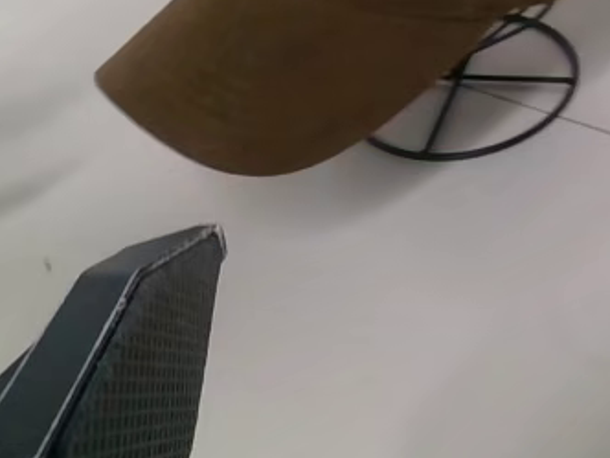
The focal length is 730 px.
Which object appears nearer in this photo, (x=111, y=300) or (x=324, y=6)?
(x=111, y=300)

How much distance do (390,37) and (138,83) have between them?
0.346ft

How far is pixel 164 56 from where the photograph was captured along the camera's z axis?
0.992 ft

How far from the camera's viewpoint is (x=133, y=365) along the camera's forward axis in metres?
0.072

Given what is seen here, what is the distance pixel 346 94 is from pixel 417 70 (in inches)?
1.16

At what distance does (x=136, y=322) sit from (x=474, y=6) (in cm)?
23.3

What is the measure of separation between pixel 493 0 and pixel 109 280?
23.2 cm

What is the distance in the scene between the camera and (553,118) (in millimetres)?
344

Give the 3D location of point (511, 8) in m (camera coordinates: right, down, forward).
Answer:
(0.080, -0.085, 0.272)

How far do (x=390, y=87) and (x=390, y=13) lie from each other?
0.028m

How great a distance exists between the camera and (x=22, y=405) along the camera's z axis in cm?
6.3

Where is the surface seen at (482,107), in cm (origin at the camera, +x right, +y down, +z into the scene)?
(9.1, -6.2, 36.4)

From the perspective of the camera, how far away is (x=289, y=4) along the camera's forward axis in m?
0.283

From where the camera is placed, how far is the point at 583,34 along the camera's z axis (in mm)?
380

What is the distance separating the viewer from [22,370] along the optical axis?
0.067 metres

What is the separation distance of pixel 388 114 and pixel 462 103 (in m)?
0.106

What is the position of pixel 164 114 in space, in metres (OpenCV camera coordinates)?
(-0.055, -0.045, 0.291)

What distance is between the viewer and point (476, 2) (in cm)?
27.0

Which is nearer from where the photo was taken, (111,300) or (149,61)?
(111,300)

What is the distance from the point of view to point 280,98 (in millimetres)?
281
